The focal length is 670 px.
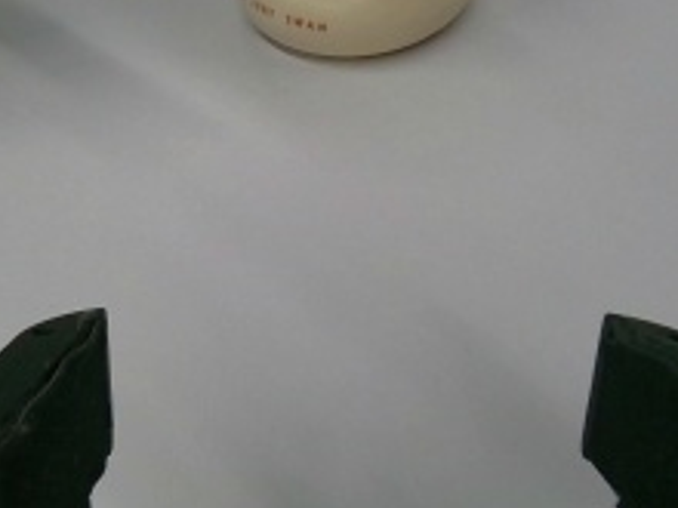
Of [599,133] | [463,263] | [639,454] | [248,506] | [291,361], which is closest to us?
[639,454]

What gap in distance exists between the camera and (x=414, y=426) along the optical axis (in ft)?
0.580

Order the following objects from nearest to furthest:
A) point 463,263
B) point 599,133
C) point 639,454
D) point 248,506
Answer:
point 639,454, point 248,506, point 463,263, point 599,133

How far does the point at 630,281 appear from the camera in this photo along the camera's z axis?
0.669 ft

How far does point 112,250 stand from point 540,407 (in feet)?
0.469

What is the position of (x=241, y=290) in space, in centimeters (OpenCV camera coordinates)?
(-3.1, 1.2, 20.9)

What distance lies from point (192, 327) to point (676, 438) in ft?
0.479

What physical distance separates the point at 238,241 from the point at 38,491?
0.155m

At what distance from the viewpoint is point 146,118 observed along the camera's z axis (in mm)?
266

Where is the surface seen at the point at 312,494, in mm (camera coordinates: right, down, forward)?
(-7, 61, 166)

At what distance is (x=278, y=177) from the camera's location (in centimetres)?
24.0

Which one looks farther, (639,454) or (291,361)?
(291,361)

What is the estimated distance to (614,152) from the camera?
0.239m

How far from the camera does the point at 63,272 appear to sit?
217 millimetres

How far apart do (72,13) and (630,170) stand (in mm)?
257

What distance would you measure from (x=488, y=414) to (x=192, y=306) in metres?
0.093

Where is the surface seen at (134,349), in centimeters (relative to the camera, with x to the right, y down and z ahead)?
(-6.2, 2.9, 19.7)

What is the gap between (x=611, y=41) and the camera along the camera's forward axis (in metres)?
0.280

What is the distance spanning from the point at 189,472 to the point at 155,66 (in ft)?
0.612

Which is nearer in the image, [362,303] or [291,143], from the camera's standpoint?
[362,303]

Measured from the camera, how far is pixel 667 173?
232 millimetres

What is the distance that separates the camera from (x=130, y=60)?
29.2 cm

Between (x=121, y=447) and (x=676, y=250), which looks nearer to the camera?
(x=121, y=447)
